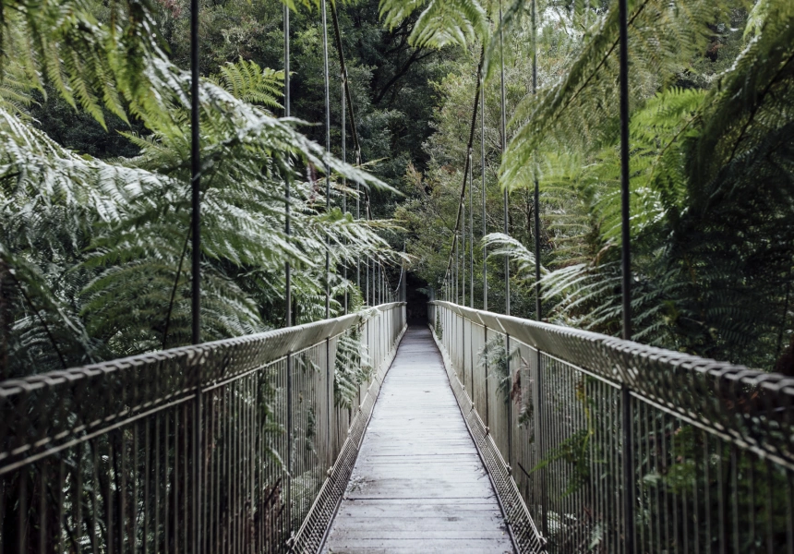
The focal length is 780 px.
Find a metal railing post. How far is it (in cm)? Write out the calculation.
Position in the image: (540, 442)
Edges: (536, 350), (544, 536)
Size in the image = √((544 − 536)² + (536 − 350)²) = 186 px
Real size ≈ 106.7 cm
Distance = focal length × real size ÷ size in the image = 780 × 106.7 ÷ 186 = 447.5 cm
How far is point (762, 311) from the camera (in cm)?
355.1
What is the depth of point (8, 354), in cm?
298.9
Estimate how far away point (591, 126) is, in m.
3.95
